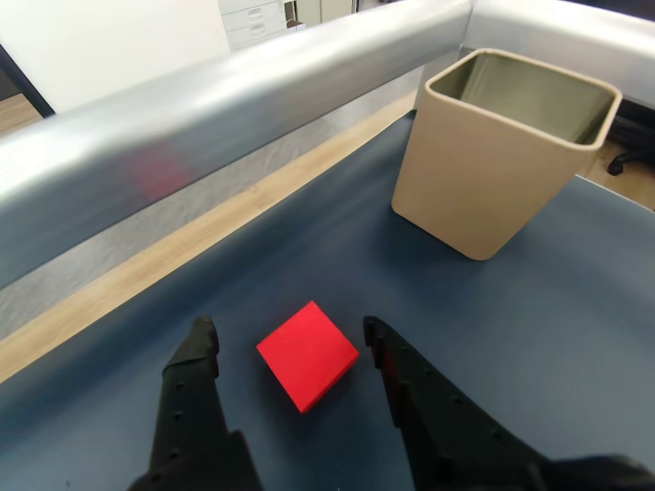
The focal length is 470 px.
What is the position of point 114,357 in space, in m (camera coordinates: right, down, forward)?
(-0.095, 0.059, 0.196)

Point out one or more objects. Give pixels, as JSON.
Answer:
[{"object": "metal rail", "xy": [236, 114]}, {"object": "cube", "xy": [308, 354]}, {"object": "box", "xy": [491, 174]}]

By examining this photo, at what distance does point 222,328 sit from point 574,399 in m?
0.159

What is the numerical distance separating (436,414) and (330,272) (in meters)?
0.142

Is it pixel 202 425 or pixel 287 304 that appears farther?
pixel 287 304

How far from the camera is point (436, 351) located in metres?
0.188

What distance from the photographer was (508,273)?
21.9 cm

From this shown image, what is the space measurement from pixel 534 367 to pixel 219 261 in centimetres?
16.4

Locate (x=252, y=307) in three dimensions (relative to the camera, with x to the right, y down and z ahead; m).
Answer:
(-0.031, 0.035, 0.216)

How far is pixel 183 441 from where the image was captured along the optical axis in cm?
8.3

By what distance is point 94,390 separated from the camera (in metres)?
0.181

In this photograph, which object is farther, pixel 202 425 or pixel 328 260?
pixel 328 260

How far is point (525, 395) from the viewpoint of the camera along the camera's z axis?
0.165 meters

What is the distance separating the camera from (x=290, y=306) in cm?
21.5

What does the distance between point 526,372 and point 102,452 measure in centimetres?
17.9

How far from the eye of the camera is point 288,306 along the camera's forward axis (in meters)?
0.215

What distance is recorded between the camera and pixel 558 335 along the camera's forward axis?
186 mm
